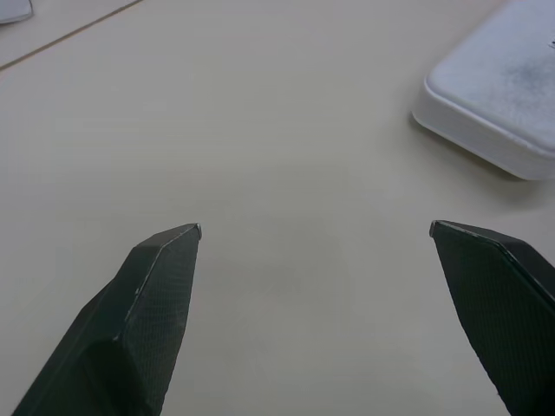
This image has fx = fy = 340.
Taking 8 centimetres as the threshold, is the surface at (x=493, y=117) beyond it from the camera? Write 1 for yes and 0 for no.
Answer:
1
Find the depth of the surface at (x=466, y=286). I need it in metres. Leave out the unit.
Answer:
0.083
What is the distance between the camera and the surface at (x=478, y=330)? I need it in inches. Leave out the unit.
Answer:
3.1
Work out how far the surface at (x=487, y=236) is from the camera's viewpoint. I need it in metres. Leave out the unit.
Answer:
0.077
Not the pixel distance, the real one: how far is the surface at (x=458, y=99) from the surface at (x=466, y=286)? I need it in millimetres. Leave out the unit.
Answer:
123
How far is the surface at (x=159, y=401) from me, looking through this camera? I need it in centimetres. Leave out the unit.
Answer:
6.7
